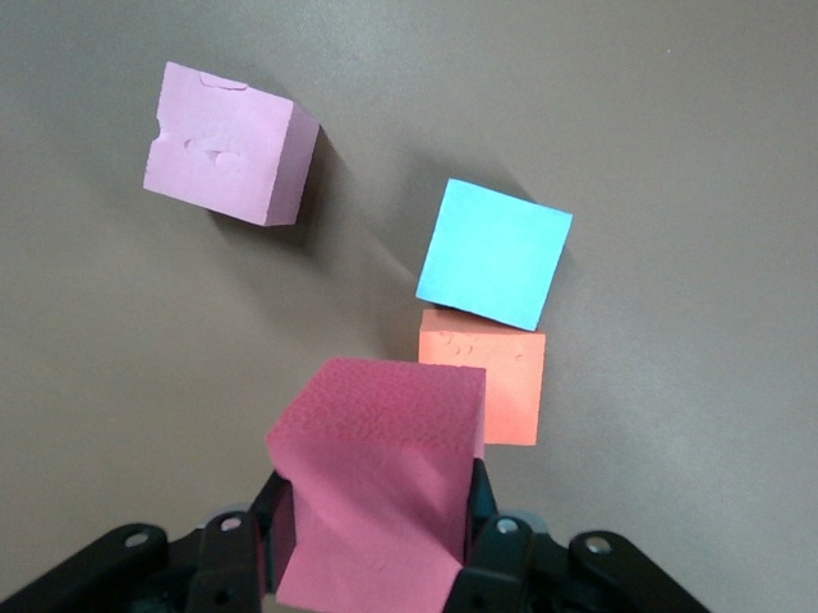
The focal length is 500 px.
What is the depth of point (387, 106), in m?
0.28
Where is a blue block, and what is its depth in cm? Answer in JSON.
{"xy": [495, 253], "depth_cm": 23.6}
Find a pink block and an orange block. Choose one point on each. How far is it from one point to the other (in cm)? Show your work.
Pink block: pixel (228, 143), depth: about 23.2 cm
Orange block: pixel (514, 390), depth: about 24.9 cm
Offset in the image plane: about 18.2 cm
Depth offset = 24.9 - 23.2 = 1.7 cm
Straight-line distance = sqrt(offset in the image plane^2 + depth offset^2) = sqrt(18.2^2 + 1.7^2) = 18.3 cm
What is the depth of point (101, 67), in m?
0.28
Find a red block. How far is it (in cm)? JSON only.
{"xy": [385, 474], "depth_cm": 12.8}
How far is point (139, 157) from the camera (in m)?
0.29
